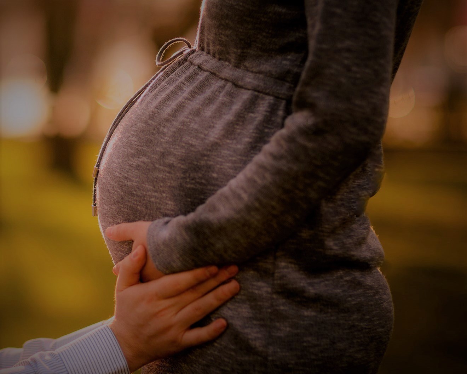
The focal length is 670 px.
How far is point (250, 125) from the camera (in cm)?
73.1
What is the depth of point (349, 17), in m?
0.66
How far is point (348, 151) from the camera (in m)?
0.67
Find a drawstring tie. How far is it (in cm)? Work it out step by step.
Location: (131, 105)
Edges: (93, 215), (180, 37)
Span in the image = √((180 − 93)² + (215 − 37)²) = 198 px
True span ≈ 26.0 cm
Depth = focal length × true span / span in the image = 670 × 26.0 / 198 = 88.0 cm
